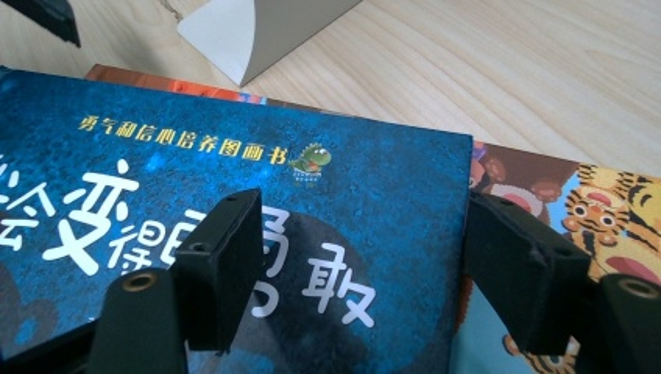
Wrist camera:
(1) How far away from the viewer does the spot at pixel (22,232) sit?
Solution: 119 mm
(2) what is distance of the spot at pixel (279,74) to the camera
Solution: 200 mm
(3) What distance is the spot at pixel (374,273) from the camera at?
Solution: 102 mm
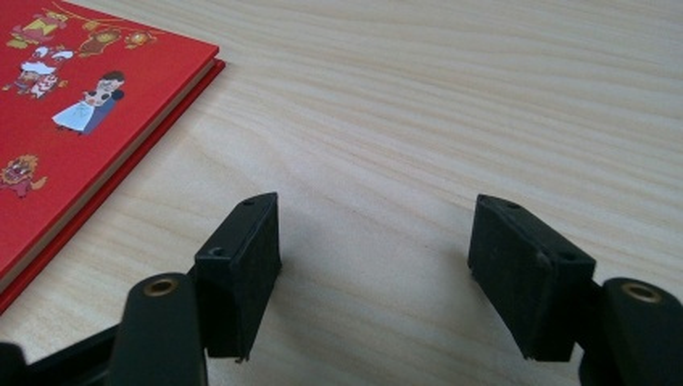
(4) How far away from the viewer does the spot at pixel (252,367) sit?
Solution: 93 mm
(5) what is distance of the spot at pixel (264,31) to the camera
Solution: 168 mm
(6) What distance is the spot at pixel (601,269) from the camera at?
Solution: 107 mm
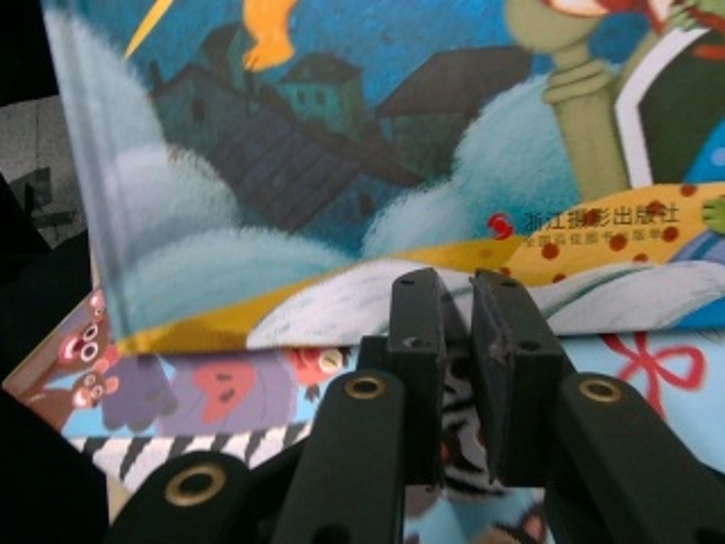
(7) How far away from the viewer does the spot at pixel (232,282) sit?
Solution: 126 mm
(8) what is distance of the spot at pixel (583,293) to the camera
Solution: 109 mm
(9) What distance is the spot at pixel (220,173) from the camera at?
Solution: 127 mm
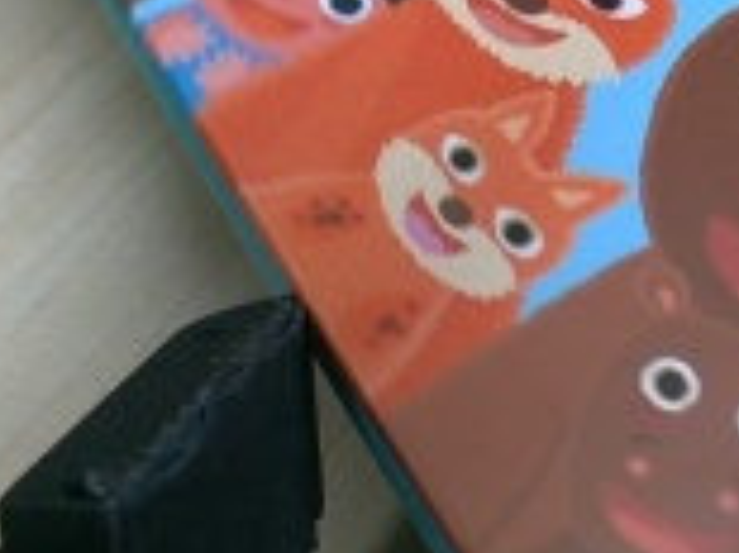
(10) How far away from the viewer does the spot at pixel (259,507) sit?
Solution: 82 mm
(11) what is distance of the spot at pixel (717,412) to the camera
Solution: 87 mm
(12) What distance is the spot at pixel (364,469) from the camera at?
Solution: 119 mm
